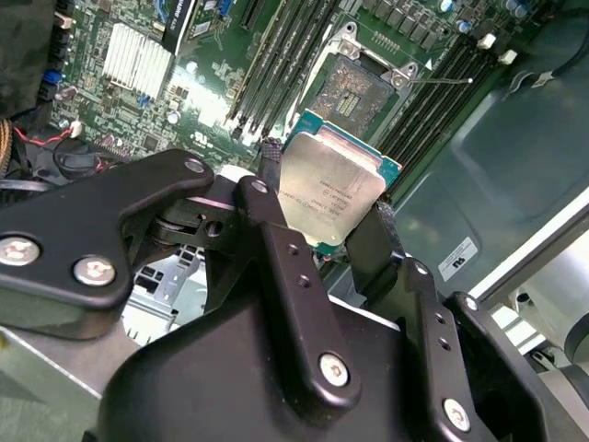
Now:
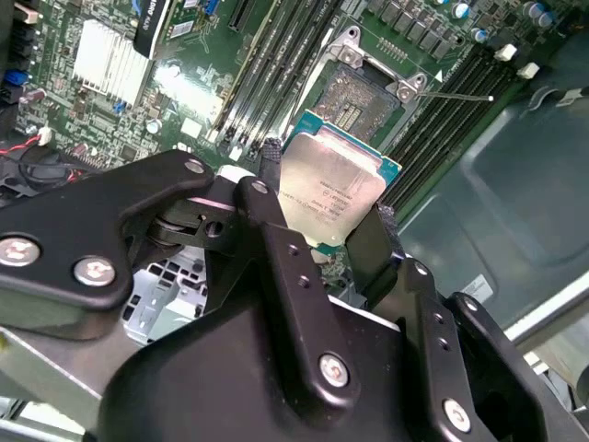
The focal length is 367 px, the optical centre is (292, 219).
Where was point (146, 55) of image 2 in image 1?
[173, 52]
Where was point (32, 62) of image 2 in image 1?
[66, 62]
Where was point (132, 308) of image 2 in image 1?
[156, 283]
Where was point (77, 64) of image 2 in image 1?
[106, 64]
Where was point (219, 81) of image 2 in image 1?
[232, 75]
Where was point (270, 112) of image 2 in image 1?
[278, 101]
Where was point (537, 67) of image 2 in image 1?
[514, 53]
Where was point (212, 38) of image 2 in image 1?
[225, 36]
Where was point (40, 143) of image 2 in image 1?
[71, 135]
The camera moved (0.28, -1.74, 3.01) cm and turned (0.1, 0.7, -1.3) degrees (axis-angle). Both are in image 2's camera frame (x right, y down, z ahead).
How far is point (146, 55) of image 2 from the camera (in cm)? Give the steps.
Match in image 1: (173, 52)
Lens distortion: small
With the camera's turn undone = (173, 52) rotated by (-0.1, -0.7, 1.3) degrees = (172, 49)
Disparity in x = 172 - 146 = 26 px
Pixels from centre = 172 - 292 = -120 px
Depth = (focal length × move right - pixels from centre × move ahead) / disparity = (367 × 0.28 - (-120) × 3.01) / 26 = (102.76 - (-361.2)) / 26 = 463.96 / 26 = 17.8 cm
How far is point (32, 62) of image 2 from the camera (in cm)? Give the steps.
Match in image 1: (66, 62)
Lens distortion: small
With the camera's turn undone = (66, 62) rotated by (-0.1, -0.7, 1.3) degrees = (64, 56)
Disparity in x = 64 - 32 = 32 px
Pixels from centre = 64 - 292 = -228 px
Depth = (focal length × move right - pixels from centre × move ahead) / disparity = (367 × 0.28 - (-228) × 3.01) / 32 = (102.76 - (-686.28)) / 32 = 789.04 / 32 = 24.7 cm
